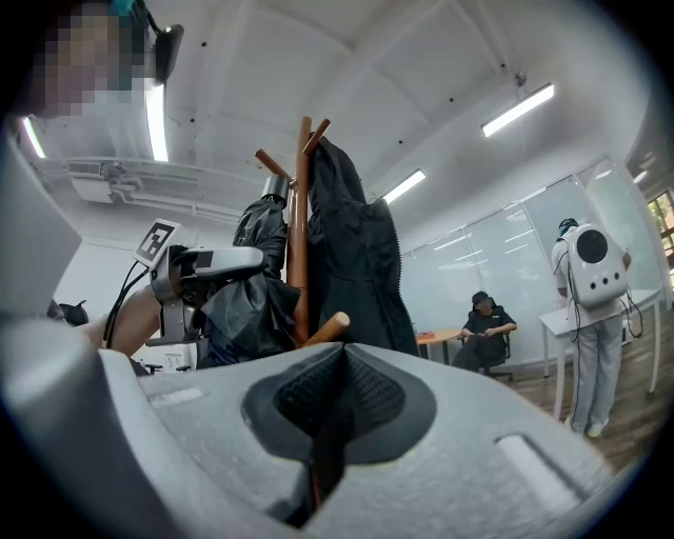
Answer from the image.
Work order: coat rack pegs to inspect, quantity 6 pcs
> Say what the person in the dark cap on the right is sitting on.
A chair
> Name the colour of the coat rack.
The coat rack is reddish brown.
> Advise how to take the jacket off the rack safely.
Grip the jacket near its top and lift it clear of the peg before pulling it away, so the rack doesn't tip.
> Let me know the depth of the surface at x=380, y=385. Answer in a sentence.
Measured from the camera, the surface at x=380, y=385 is 0.07 m away.
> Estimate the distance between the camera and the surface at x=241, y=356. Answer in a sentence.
The surface at x=241, y=356 appears at a camera distance of 0.13 m.
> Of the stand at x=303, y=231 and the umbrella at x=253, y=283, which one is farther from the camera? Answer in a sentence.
Of the umbrella at x=253, y=283 and the stand at x=303, y=231, the one sitting further away is the stand.
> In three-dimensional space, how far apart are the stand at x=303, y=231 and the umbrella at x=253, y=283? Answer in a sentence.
Between the stand at x=303, y=231 and the umbrella at x=253, y=283, the distance is 0.13 m.
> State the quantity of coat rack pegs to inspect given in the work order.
The work order lists 6 pcs.
